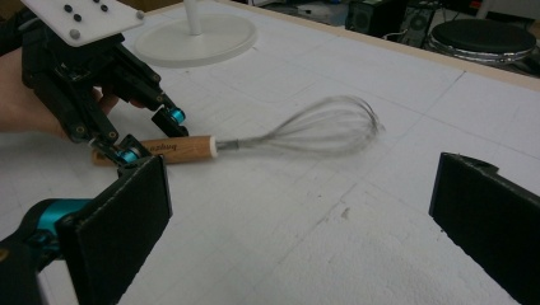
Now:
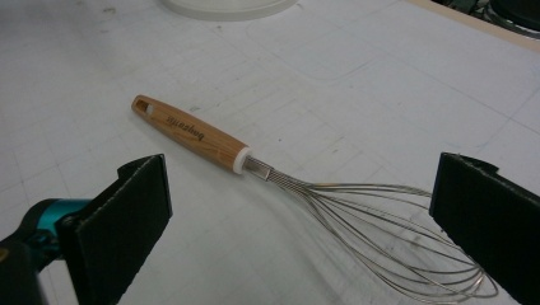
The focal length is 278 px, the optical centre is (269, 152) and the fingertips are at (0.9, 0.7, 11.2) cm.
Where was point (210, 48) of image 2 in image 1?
[180, 89]
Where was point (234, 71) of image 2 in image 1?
[200, 103]
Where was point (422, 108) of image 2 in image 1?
[353, 114]
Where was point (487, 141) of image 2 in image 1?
[404, 133]
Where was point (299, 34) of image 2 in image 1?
[254, 70]
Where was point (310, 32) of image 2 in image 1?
[263, 68]
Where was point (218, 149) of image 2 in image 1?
[193, 147]
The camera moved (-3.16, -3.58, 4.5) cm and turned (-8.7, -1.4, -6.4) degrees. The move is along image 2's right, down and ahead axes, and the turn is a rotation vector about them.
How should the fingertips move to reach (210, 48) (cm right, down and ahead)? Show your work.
Match in image 1: (180, 89)
Lens distortion: small
With the camera's turn undone = (180, 89) rotated by (8.7, 1.4, 6.4) degrees = (193, 34)
Disparity in x = 193 - 210 = -17 px
Pixels from centre = 193 - 269 = -76 px
Depth = (focal length * move right - pixels from centre * move ahead) / disparity = (278 * (-3.16) - (-76) * 4.5) / (-17) = (-878.48 - (-342)) / (-17) = -536.48 / (-17) = 31.6 cm
Right of the camera = (x - centre x) * depth / focal length = (210 - 269) * 31.6 / 278 = -6.7 cm
Down from the camera = (y - centre y) * depth / focal length = (48 - 152) * 31.6 / 278 = -11.8 cm
Offset = (right, down, depth) - fingertips = (-6.7, -11.8, 31.6) - (0.9, 0.7, 11.2) = (-7.6, -12.5, 20.4) cm
Between the fingers? no
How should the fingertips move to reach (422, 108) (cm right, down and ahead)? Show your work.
Match in image 1: (353, 114)
Lens distortion: small
With the camera's turn undone = (353, 114) rotated by (8.7, 1.4, 6.4) degrees = (369, 80)
Disparity in x = 369 - 422 = -53 px
Pixels from centre = 369 - 269 = 100 px
Depth = (focal length * move right - pixels from centre * move ahead) / disparity = (278 * (-3.16) - 100 * 4.5) / (-53) = (-878.48 - 450) / (-53) = -1328.48 / (-53) = 25.1 cm
Right of the camera = (x - centre x) * depth / focal length = (422 - 269) * 25.1 / 278 = 13.8 cm
Down from the camera = (y - centre y) * depth / focal length = (108 - 152) * 25.1 / 278 = -4.0 cm
Offset = (right, down, depth) - fingertips = (13.8, -4.0, 25.1) - (0.9, 0.7, 11.2) = (12.9, -4.7, 13.9) cm
Between the fingers? no
